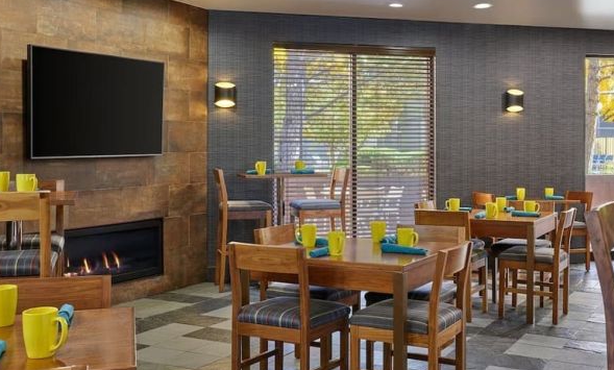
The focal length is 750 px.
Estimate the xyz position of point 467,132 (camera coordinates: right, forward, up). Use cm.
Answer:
(179, 826, 58)

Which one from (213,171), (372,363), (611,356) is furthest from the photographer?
(213,171)

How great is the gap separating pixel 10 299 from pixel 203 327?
338 cm

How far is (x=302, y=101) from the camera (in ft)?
25.6

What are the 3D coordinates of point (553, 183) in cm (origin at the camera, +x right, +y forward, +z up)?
(281, 846, 1)

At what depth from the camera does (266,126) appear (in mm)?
7498

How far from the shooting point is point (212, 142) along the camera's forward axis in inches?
289

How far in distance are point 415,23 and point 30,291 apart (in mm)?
6294

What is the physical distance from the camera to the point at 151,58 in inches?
265

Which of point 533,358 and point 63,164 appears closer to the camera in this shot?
point 533,358

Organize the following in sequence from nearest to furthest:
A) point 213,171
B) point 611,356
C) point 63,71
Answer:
1. point 611,356
2. point 63,71
3. point 213,171

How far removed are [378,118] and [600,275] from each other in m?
5.70

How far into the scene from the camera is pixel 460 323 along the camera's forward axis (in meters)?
3.56

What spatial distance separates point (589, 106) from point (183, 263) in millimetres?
5074

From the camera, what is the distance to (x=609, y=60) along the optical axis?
8793 mm

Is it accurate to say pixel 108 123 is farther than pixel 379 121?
No

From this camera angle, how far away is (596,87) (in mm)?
8777

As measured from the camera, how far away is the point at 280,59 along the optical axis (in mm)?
7693

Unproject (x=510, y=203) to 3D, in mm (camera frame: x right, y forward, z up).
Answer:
(1750, 6381, -162)

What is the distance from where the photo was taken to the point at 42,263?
3.80 m

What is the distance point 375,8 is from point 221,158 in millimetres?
2106

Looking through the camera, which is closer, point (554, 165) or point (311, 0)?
point (311, 0)

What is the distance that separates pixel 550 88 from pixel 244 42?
3581mm
